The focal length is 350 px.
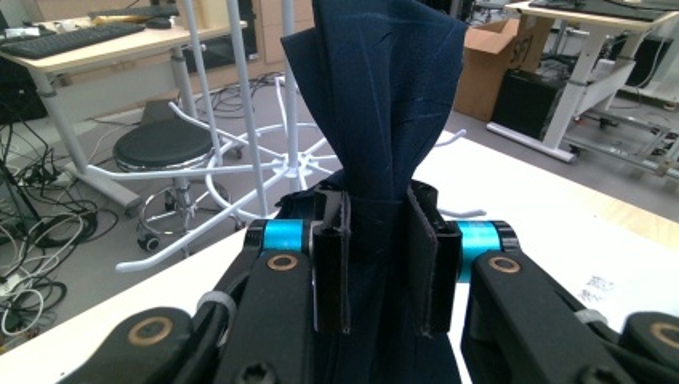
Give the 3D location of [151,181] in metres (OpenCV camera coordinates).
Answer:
(-0.886, -0.049, 1.628)

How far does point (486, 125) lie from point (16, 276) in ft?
7.96

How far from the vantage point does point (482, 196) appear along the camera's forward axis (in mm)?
526

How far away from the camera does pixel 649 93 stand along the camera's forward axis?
8.400 ft

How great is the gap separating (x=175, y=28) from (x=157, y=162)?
679 millimetres

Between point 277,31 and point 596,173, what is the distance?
94.30 inches

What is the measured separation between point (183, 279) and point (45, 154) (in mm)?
1817

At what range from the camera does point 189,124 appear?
3.901ft

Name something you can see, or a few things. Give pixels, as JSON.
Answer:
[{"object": "dark navy bow tie", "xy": [385, 96]}]

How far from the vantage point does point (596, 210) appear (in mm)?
534

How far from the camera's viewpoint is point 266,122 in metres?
2.24

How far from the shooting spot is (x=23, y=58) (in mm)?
1021

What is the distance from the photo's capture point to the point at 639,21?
1.41m

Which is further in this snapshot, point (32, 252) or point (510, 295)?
point (32, 252)

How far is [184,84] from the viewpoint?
1776mm

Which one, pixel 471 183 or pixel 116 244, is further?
pixel 116 244

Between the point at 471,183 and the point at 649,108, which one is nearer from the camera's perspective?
the point at 471,183

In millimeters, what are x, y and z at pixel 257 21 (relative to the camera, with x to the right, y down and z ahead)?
(-630, -1299, 2635)
